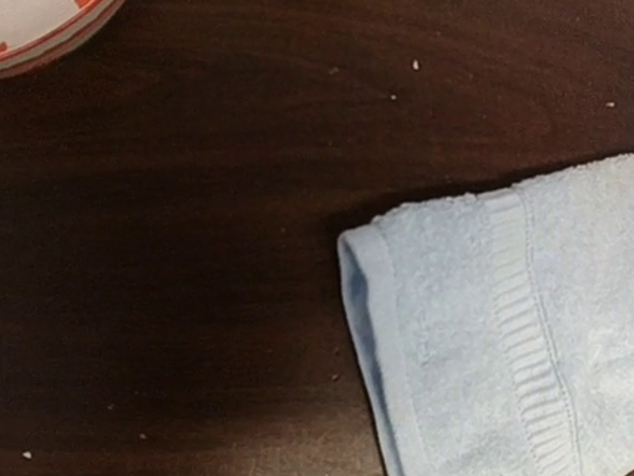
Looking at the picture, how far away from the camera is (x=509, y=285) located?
20.4 cm

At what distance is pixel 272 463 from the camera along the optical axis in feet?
0.594

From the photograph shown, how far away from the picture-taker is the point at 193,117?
195 millimetres

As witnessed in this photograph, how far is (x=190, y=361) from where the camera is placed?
181 mm

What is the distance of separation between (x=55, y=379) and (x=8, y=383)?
0.021 metres

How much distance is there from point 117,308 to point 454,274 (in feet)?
0.445

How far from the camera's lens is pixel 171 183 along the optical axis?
0.623 feet

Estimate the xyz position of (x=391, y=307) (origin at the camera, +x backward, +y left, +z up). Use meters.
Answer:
(-0.191, -0.029, -0.027)

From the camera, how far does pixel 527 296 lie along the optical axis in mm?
205

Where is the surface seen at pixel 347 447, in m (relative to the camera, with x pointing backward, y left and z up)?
(-0.187, -0.011, -0.084)

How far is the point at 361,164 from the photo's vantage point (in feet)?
0.675

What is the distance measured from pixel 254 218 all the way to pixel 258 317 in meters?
0.038

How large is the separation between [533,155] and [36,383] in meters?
0.242

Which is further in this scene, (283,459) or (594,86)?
(594,86)

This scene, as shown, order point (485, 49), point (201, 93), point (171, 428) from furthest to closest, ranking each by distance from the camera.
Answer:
point (485, 49), point (201, 93), point (171, 428)

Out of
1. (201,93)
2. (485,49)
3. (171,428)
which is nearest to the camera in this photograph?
(171,428)

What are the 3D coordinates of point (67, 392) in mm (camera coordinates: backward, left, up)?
(-171, 98, -58)

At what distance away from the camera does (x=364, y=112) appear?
21.0 centimetres

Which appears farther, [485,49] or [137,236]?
[485,49]

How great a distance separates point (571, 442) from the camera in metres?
0.202

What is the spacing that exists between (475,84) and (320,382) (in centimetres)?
15.4

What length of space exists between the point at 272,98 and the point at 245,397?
0.121m
